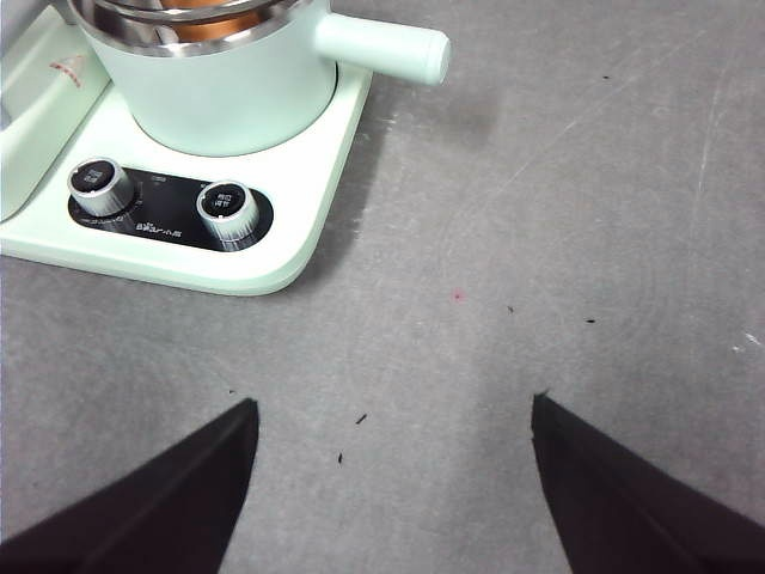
Could you estimate how far the steamer at pixel x=214, y=97 is from the fingertips of the gripper? 26.9 cm.
